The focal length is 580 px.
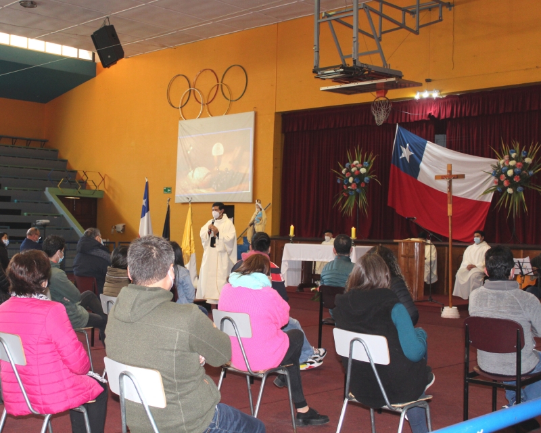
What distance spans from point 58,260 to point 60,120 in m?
13.7

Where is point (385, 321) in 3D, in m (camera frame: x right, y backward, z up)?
(0.57, -2.85, -0.52)

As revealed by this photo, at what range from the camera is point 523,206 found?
8844 mm

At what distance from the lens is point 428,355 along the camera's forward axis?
579 centimetres

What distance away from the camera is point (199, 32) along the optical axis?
40.9ft

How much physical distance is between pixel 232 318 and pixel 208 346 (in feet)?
3.98

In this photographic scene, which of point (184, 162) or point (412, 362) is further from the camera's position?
point (184, 162)

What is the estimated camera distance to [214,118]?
12.6 meters

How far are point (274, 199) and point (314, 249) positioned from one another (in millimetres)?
2533

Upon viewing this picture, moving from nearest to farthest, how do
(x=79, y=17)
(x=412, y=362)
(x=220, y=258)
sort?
(x=412, y=362)
(x=220, y=258)
(x=79, y=17)

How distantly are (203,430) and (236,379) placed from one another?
2648 millimetres

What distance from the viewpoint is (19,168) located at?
52.3 feet

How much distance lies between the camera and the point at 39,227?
14352mm

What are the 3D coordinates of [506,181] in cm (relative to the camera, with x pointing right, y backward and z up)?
(347, -850, 51)

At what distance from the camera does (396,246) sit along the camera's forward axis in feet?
32.2

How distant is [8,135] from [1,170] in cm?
211

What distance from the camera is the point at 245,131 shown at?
12.0 m

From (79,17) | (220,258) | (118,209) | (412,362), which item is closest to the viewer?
(412,362)

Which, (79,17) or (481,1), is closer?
(481,1)

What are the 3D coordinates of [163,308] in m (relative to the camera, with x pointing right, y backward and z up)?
(-0.39, -2.11, -0.34)

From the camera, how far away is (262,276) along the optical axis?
346cm

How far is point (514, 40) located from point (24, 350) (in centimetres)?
843

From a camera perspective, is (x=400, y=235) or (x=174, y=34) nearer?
(x=400, y=235)
